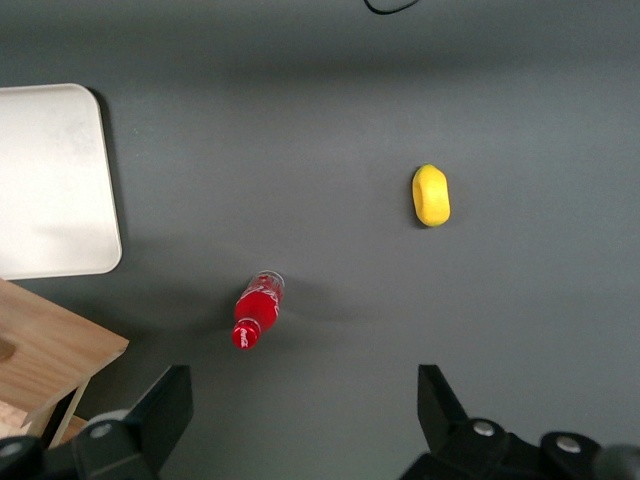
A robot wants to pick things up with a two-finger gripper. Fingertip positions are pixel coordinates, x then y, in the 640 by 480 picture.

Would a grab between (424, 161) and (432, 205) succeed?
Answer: No

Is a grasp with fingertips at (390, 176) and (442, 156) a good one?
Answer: No

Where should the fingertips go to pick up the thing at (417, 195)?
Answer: [[402, 207], [453, 185]]

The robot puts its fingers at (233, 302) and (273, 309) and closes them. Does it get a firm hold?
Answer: No

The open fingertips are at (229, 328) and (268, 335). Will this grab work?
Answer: Yes

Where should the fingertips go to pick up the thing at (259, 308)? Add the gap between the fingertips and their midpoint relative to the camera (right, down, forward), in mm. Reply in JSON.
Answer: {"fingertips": [[234, 301], [274, 340]], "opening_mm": 63, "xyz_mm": [-78, 90, 429]}

